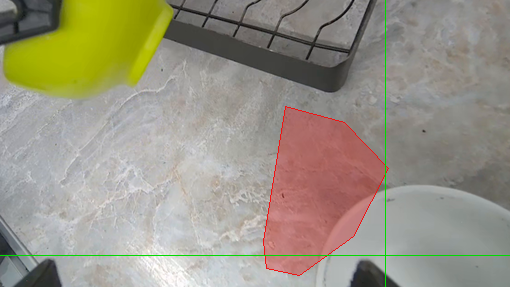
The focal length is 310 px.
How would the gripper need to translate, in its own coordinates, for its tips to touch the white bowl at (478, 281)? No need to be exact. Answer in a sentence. The fingertips need to go 7 inches right, 4 inches down and 3 inches forward.
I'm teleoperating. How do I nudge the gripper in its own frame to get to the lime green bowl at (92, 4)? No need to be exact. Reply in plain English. 2 inches left, 2 inches up and 3 inches forward from the fingertips.
